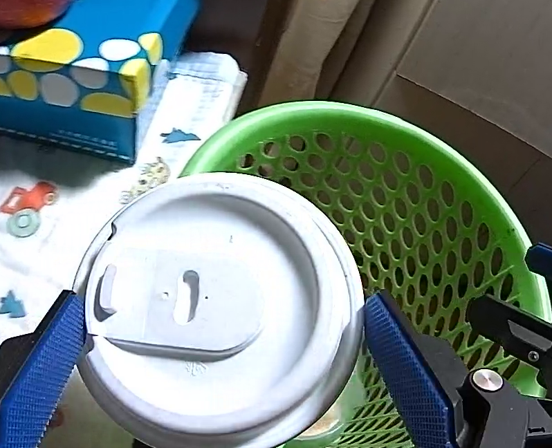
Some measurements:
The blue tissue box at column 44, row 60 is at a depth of 202 millimetres.
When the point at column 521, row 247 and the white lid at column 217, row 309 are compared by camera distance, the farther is the point at column 521, row 247.
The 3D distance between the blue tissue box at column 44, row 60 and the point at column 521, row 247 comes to 349 millimetres.
